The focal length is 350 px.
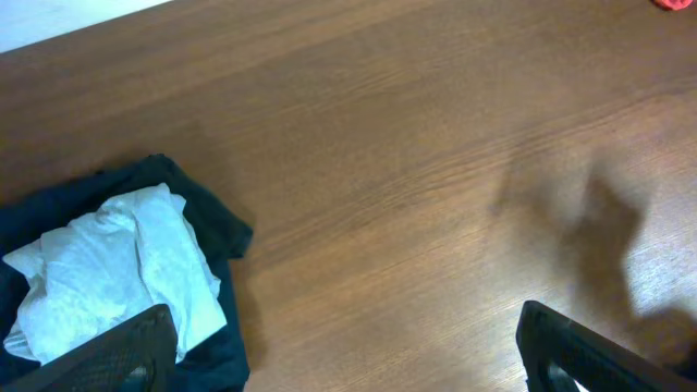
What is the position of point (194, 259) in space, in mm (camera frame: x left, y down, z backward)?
(164, 66, -370)

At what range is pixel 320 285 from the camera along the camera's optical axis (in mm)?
443

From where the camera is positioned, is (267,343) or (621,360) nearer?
(621,360)

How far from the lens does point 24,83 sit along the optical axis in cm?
48.9

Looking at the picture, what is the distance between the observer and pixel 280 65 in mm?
507

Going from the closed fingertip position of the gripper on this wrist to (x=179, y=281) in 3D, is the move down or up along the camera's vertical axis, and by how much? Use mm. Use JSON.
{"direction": "down", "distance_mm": 53}

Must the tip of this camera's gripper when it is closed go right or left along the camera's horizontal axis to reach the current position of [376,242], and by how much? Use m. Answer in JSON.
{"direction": "right", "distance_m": 0.034}

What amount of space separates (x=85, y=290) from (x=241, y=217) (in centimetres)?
17.9

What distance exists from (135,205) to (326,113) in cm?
26.0

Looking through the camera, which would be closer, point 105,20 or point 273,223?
point 273,223

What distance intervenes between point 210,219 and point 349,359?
9.31 inches

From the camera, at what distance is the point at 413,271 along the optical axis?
17.74 inches

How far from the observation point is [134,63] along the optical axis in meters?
0.501

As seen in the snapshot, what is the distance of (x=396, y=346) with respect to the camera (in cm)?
43.0

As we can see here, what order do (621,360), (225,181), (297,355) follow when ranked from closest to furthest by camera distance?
(621,360), (297,355), (225,181)

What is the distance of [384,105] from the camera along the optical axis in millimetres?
499

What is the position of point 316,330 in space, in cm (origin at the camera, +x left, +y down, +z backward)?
(4.1, 16.3, -43.1)

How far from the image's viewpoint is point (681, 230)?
47.5cm

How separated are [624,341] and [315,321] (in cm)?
39.1

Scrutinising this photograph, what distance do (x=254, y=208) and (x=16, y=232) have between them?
266 millimetres

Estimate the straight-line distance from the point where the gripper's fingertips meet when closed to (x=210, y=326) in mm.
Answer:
332

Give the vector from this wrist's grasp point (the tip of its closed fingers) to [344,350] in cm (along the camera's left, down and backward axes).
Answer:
(0.6, 15.2, -33.2)

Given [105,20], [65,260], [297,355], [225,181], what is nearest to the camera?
[65,260]

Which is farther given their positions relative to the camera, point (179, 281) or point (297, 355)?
point (297, 355)

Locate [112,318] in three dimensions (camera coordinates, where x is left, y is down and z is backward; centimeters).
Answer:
(22.5, 11.6, -33.2)

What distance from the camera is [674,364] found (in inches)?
17.27

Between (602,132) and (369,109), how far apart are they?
33.7 centimetres
